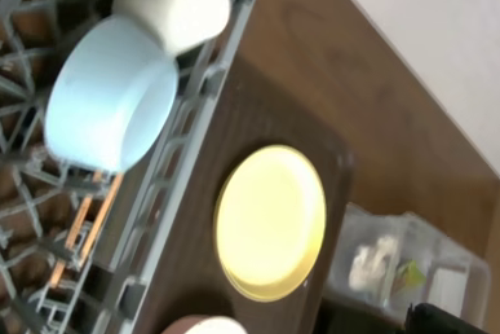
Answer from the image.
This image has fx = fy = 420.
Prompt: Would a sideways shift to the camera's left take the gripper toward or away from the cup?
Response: toward

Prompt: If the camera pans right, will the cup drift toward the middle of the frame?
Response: no

